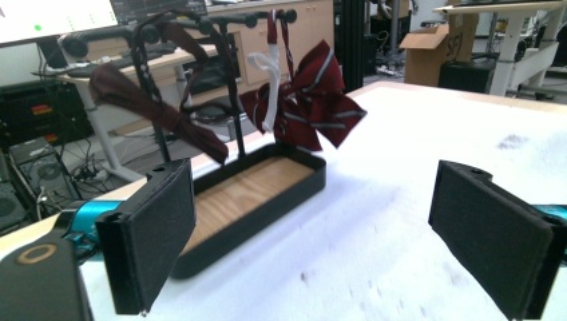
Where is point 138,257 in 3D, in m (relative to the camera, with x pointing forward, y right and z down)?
(0.064, -0.032, 0.021)

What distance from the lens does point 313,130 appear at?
370mm

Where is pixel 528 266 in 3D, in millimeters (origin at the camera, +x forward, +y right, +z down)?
(61, 52, 22)

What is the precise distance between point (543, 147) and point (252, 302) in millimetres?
411

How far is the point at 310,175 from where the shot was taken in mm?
314

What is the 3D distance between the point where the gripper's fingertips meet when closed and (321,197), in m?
0.221

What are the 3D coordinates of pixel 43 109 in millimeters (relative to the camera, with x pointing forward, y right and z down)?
(2163, -1807, -388)

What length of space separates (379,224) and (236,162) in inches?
7.24

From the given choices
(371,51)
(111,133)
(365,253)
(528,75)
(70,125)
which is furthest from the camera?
(371,51)

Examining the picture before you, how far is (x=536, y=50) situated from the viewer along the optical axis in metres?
2.141

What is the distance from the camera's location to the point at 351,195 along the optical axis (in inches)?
12.81

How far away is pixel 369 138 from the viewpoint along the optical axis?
0.444 meters

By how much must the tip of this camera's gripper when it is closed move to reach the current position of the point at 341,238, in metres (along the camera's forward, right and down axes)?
(0.157, 0.044, 0.065)

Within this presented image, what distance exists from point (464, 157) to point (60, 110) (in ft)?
8.758

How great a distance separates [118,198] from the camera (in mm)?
395

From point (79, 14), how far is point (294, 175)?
156.1cm

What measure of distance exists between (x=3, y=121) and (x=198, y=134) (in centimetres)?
263.1

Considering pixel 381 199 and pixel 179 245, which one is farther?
pixel 381 199

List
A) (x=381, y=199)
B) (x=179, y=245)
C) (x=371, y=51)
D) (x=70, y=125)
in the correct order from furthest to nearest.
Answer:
(x=371, y=51) → (x=70, y=125) → (x=381, y=199) → (x=179, y=245)

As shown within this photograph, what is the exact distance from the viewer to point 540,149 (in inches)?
14.62

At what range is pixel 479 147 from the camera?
15.29 inches

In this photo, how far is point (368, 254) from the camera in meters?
0.251

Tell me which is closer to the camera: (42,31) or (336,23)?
(42,31)

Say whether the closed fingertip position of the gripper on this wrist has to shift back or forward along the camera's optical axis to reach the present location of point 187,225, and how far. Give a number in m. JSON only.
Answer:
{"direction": "back", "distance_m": 0.023}

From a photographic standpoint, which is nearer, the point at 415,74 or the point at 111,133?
the point at 415,74

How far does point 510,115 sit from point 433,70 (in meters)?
1.868

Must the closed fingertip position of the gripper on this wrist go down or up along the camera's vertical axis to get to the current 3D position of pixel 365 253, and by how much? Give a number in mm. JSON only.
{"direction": "down", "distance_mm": 73}
